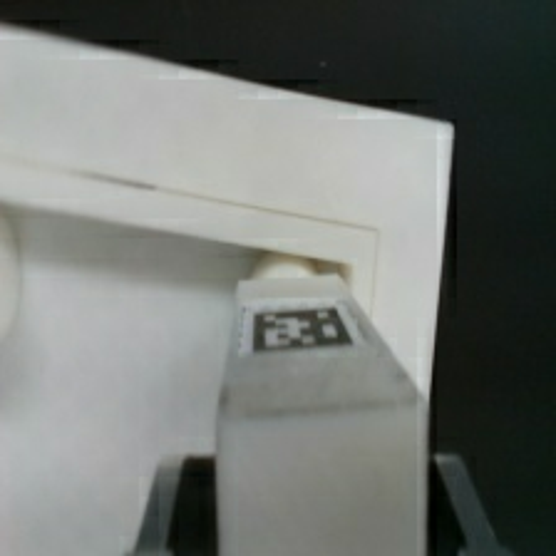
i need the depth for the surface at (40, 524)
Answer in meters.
0.156 m.

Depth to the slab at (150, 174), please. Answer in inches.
4.7 in.

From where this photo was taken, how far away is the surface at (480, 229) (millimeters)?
151 mm.

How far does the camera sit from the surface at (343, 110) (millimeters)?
120 mm.

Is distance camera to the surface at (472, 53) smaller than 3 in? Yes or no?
No.

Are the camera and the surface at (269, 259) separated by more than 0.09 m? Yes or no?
Yes.

